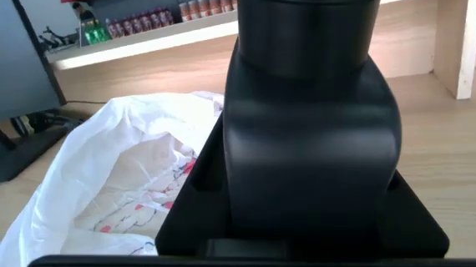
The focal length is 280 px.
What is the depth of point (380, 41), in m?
0.487
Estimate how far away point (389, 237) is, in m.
0.067
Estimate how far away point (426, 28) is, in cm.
45.8
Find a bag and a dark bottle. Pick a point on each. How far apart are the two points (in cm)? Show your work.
Bag: pixel (93, 213), depth: about 38.2 cm
Dark bottle: pixel (312, 118), depth: about 5.6 cm
Difference in the image plane: about 28.0 cm
Depth difference = 38.2 - 5.6 = 32.6 cm
Distance = sqrt(difference in the image plane^2 + depth difference^2) = sqrt(28.0^2 + 32.6^2) = 43.0 cm
